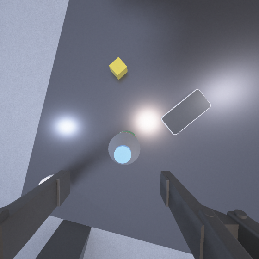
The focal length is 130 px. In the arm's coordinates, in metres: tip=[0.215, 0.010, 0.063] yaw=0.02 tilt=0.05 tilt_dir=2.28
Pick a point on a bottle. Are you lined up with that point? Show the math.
Bottle: pixel (123, 150)
Where the gripper would land: (122, 155)
Gap right in the picture ≈ 0.002 m
Gap up in the picture ≈ 0.009 m
Picture right, in the arm's axes = (cos(yaw), sin(yaw)) = (cos(0.02), sin(0.02)) = (1.000, 0.020)
Picture up, in the arm's axes = (-sin(yaw), cos(yaw)) = (-0.020, 1.000)
Move = gap right × picture right + gap up × picture up = 0.002 × (1.000, 0.020) + 0.009 × (-0.020, 1.000) = (0.002, 0.009) m
Goal = tip + move = (0.215, 0.010) + (0.002, 0.009) = (0.217, 0.019) m
Distance to move = √(0.002² + 0.009²) = 0.009 m
Lined up (within 0.02 m)? 0.009 < 0.02, so yes
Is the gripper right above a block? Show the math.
Block: pixel (118, 68)
Where the gripper would land: (122, 155)
Gap right in the picture ≈ -0.023 m
Gap up in the picture ≈ 0.214 m
Picture right, in the arm's axes = (cos(yaw), sin(yaw)) = (cos(0.02), sin(0.02)) = (1.000, 0.020)
Picture up, in the arm's axes = (-sin(yaw), cos(yaw)) = (-0.020, 1.000)
Move = gap right × picture right + gap up × picture up = -0.023 × (1.000, 0.020) + 0.214 × (-0.020, 1.000) = (-0.027, 0.214) m
Goal = tip + move = (0.215, 0.010) + (-0.027, 0.214) = (0.188, 0.224) m
Distance to move = √((-0.027)² + 0.214²) = 0.216 m
Lined up (within 0.02 m)? 0.216 ≥ 0.02, so no
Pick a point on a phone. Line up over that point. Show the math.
Phone: pixel (186, 112)
Where the gripper would land: (122, 155)
Gap right in the picture ≈ 0.182 m
Gap up in the picture ≈ 0.095 m
Picture right, in the arm's axes = (cos(yaw), sin(yaw)) = (cos(0.02), sin(0.02)) = (1.000, 0.020)
Picture up, in the arm's axes = (-sin(yaw), cos(yaw)) = (-0.020, 1.000)
Move = gap right × picture right + gap up × picture up = 0.182 × (1.000, 0.020) + 0.095 × (-0.020, 1.000) = (0.180, 0.099) m
Goal = tip + move = (0.215, 0.010) + (0.180, 0.099) = (0.395, 0.109) m
Distance to move = √(0.180² + 0.099²) = 0.205 m
Lined up before the move (within 0.02 m)? 0.205 ≥ 0.02, so no
